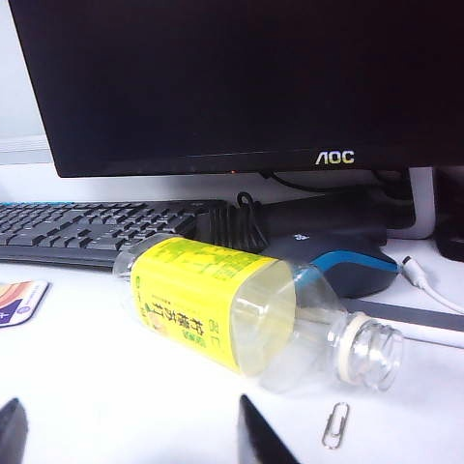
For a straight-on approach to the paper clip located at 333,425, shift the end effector 3.2 inches to the right and 4.0 inches down.
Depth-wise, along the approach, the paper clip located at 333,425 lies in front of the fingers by 2.6 inches.
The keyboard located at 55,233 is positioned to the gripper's left.
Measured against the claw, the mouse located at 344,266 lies right.
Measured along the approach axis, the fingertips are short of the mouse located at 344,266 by 6.4 inches.
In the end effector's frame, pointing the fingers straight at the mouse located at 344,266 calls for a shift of 4.3 inches to the right and 3.2 inches down.
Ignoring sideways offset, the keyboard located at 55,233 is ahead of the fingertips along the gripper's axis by 12.8 inches.
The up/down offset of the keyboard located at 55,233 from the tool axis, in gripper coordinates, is 6.4 inches down.
